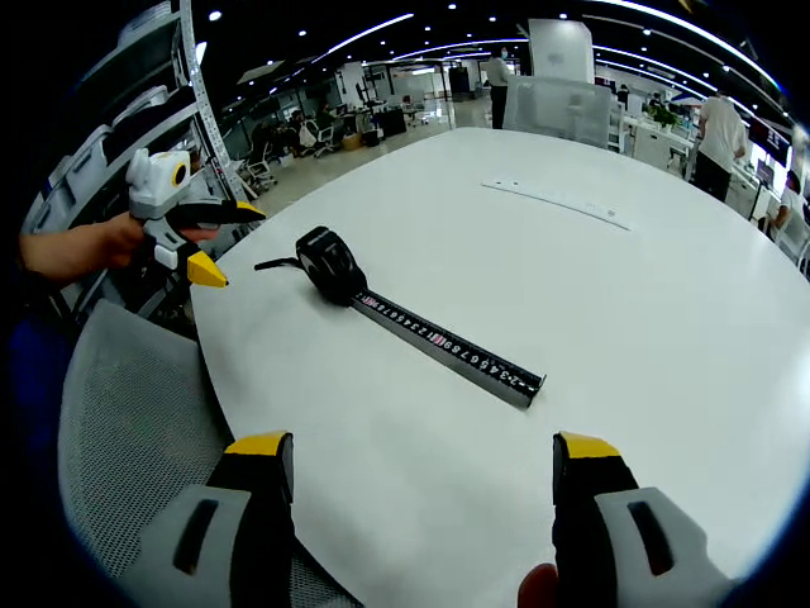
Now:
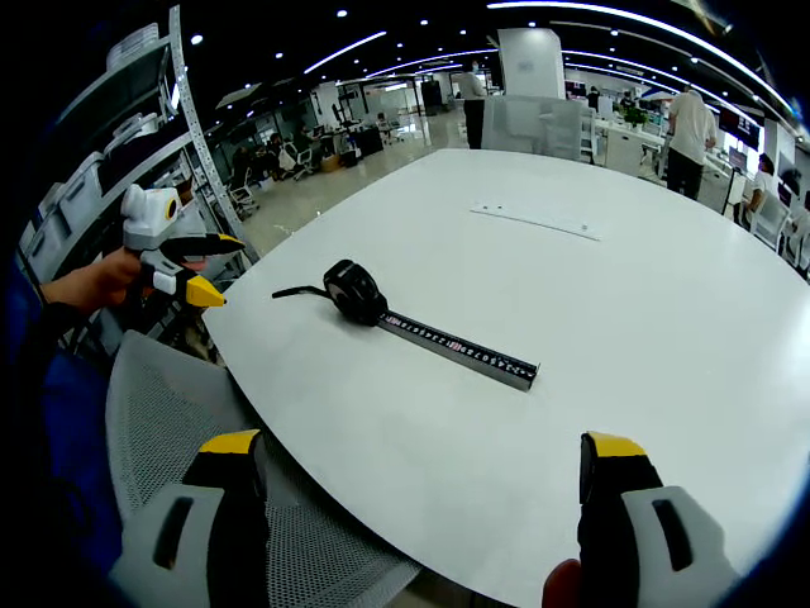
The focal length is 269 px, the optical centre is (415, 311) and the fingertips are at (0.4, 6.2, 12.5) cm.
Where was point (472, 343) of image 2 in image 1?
[460, 338]
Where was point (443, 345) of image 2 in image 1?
[424, 337]
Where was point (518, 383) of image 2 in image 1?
[514, 397]
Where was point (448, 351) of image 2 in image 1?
[429, 346]
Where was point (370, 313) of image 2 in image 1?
[343, 291]
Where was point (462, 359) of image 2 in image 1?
[445, 357]
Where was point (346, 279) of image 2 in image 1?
[316, 248]
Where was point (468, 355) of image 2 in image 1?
[453, 353]
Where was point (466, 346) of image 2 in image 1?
[452, 341]
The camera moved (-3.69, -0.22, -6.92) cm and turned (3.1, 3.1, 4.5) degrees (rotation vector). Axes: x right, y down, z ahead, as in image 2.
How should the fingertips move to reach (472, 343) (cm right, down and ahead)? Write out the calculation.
Match in image 1: (460, 338)
Lens distortion: small
With the camera's turn undone = (460, 338) rotated by (-3.1, -3.1, -4.5) degrees = (448, 349)
Parallax in x = 448 - 472 = -24 px
Pixels from centre = 448 - 415 = 33 px
Depth = (focal length * move right - pixels from centre * move ahead) / parallax = (269 * (-3.69) - 33 * (-6.92)) / (-24) = (-992.61 - (-228.36)) / (-24) = -764.25 / (-24) = 31.8 cm
Right of the camera: about 6.9 cm
Down from the camera: about 3.9 cm
From the fingertips = (right, down, depth) - fingertips = (6.9, 3.9, 31.8) - (0.4, 6.2, 12.5) = (6.5, -2.3, 19.3) cm
Between the fingers? no
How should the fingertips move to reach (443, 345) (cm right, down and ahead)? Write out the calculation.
Match in image 1: (424, 337)
Lens distortion: small
With the camera's turn undone = (424, 337) rotated by (-3.1, -3.1, -4.5) degrees = (412, 352)
Parallax in x = 412 - 443 = -31 px
Pixels from centre = 412 - 415 = -3 px
Depth = (focal length * move right - pixels from centre * move ahead) / parallax = (269 * (-3.69) - (-3) * (-6.92)) / (-31) = (-992.61 - 20.76) / (-31) = -1013.37 / (-31) = 32.7 cm
Right of the camera = (x - centre x) * depth / focal length = (443 - 415) * 32.7 / 269 = 3.4 cm
Down from the camera = (y - centre y) * depth / focal length = (345 - 311) * 32.7 / 269 = 4.1 cm
From the fingertips = (right, down, depth) - fingertips = (3.4, 4.1, 32.7) - (0.4, 6.2, 12.5) = (3.0, -2.1, 20.2) cm
Between the fingers? no
